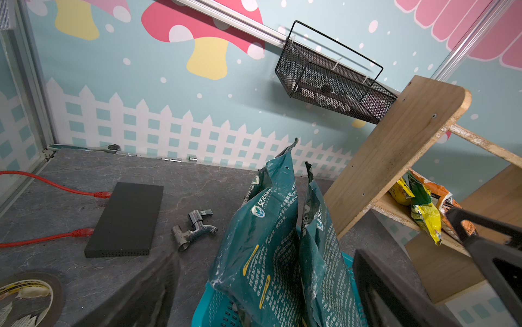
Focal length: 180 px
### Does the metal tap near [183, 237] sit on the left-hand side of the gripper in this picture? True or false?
True.

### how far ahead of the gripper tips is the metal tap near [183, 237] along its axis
227 mm.

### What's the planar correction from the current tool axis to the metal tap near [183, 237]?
176 mm left / 243 mm down.

